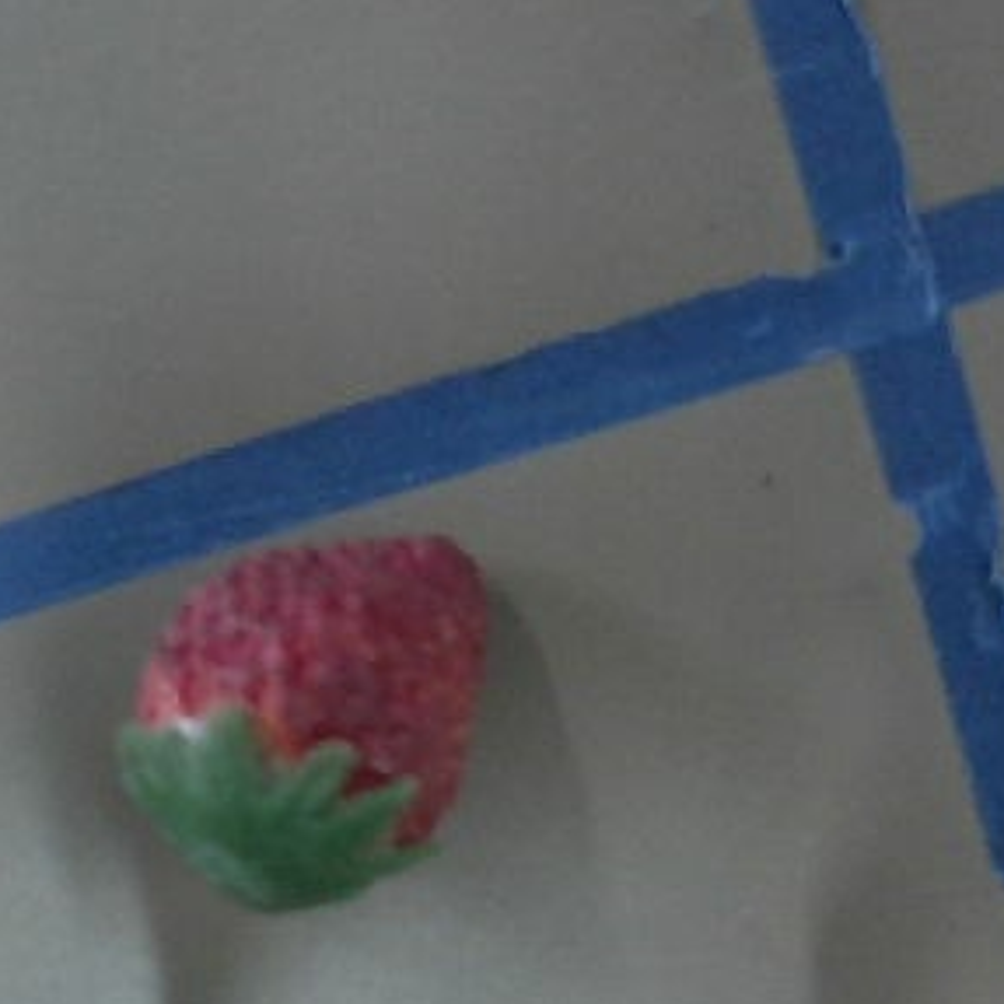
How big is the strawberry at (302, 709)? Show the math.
Actual size ≈ 3.3 cm
Endpoints: (302, 547), (302, 904)
Size in pixels = 904 − 547 = 357 px
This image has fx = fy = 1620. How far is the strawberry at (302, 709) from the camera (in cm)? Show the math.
Distance from the camera = focal length × actual size / size in pixels = 1620 × 3.3 / 357 = 15.0 cm
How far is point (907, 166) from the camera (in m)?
0.16
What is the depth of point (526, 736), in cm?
16.6
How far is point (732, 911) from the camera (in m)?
0.17
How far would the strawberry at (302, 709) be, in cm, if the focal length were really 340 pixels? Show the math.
Distance from the camera = focal length × actual size / size in pixels = 340 × 3.3 / 357 = 3.1 cm
